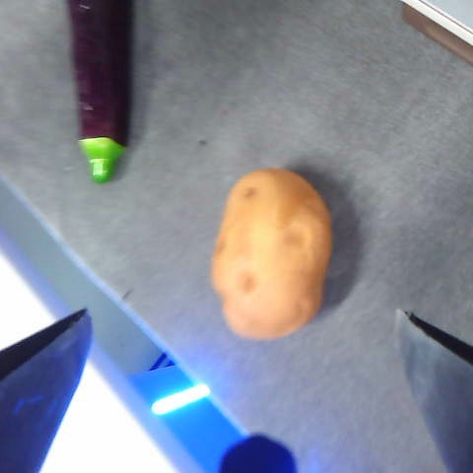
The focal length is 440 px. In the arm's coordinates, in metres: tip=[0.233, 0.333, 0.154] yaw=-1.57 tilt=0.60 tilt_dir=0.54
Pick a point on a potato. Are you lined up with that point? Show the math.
Potato: at (274, 241)
Spot straight below the gripper: (317, 311)
Error right in the picture ~ -0.017 m
Error up in the picture ~ 0.035 m
Picture right, in the arm's axes = (cos(yaw), sin(yaw)) = (cos(-1.57), sin(-1.57)) = (0.001, -1.000)
Picture up, in the arm's axes = (-sin(yaw), cos(yaw)) = (1.000, 0.001)
Move = error right * picture right + error up * picture up = -0.017 * (0.001, -1.000) + 0.035 * (1.000, 0.001) = (0.035, 0.017) m
Goal = tip + move = (0.233, 0.333) + (0.035, 0.017) = (0.268, 0.350) m
Distance to move = sqrt(0.035**2 + 0.017**2) = 0.039 m
Lined up (within 0.02 m)? 0.039 >= 0.02, so no
